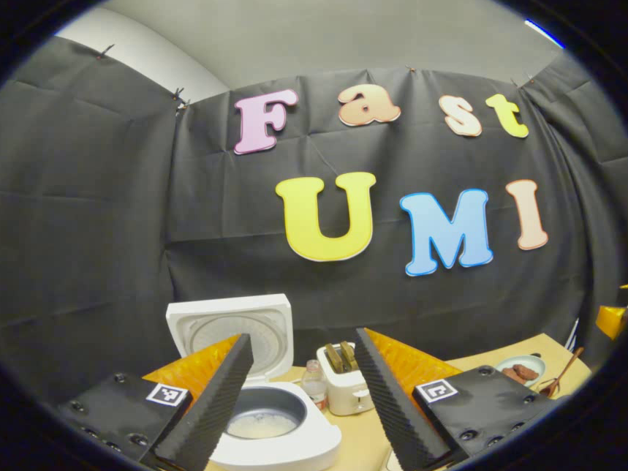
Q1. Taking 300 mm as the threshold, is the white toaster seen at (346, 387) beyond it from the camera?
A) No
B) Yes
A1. B

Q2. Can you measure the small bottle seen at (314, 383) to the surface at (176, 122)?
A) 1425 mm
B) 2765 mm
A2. A

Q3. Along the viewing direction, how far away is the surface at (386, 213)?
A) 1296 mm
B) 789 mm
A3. B

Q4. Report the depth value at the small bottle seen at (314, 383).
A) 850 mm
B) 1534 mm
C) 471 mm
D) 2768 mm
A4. C

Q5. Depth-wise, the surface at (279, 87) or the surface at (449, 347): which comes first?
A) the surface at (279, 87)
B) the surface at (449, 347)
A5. B

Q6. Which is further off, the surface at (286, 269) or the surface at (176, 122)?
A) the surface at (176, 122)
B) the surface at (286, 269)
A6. A

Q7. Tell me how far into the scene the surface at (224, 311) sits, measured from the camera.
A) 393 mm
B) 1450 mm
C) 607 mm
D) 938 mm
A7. A

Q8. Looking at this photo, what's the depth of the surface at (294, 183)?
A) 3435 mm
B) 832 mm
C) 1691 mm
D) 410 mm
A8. B

